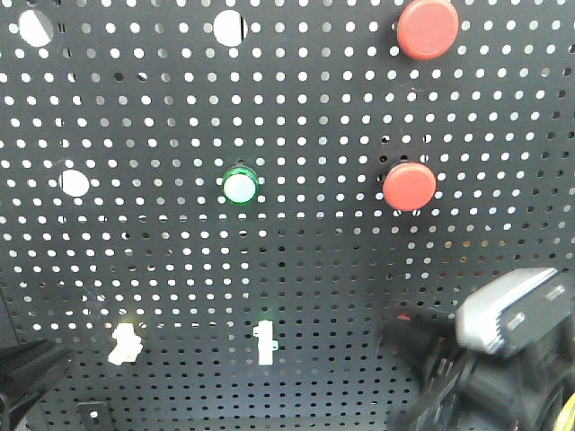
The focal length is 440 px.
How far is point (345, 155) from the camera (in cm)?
33.7
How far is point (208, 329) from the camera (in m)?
0.407
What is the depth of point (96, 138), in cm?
32.6
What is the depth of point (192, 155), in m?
0.331
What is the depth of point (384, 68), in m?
0.312
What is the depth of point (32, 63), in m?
0.300
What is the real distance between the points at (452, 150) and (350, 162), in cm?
8.0
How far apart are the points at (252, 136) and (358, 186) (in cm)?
9.1
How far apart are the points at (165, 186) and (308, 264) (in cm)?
13.5
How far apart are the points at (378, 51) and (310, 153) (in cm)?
8.6
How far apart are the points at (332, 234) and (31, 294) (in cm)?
26.8
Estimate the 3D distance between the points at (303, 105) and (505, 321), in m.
0.192
